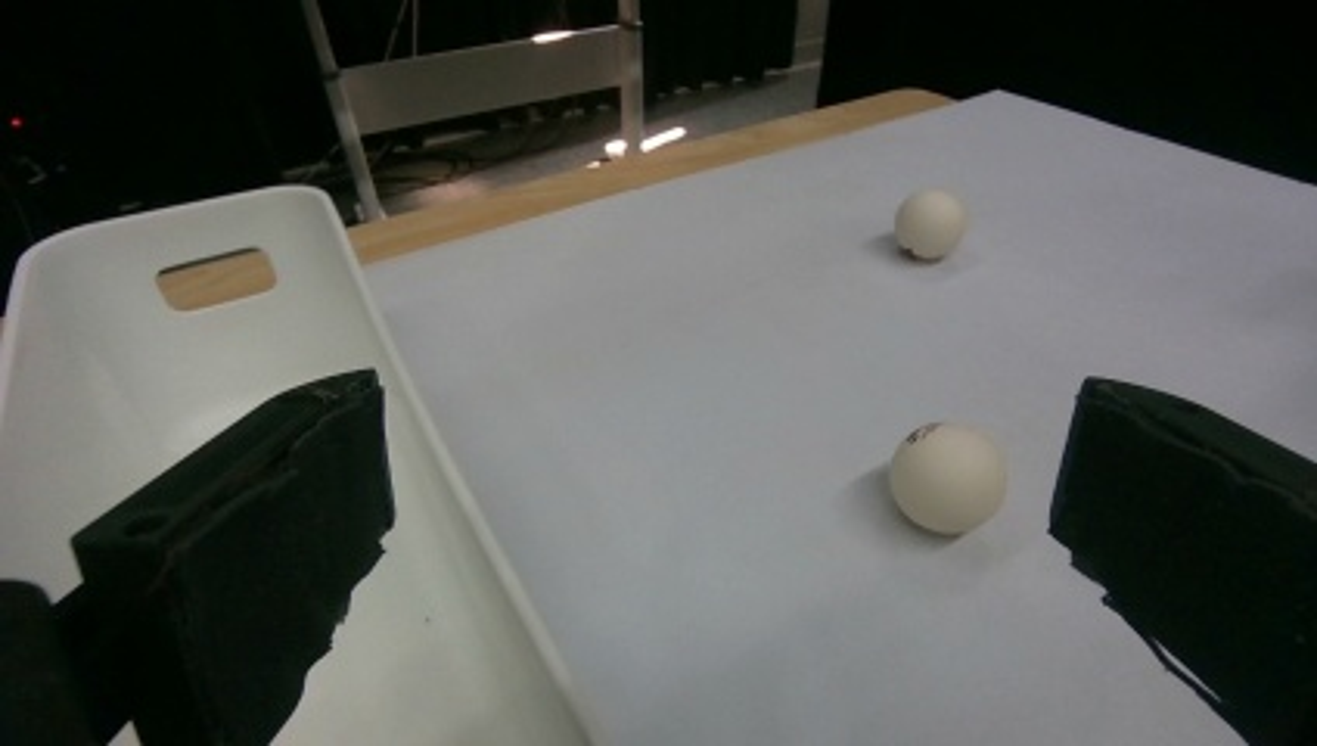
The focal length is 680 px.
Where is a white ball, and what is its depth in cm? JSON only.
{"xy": [948, 461], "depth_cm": 23.4}
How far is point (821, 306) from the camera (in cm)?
36.8
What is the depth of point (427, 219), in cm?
49.3
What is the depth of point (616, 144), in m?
2.06
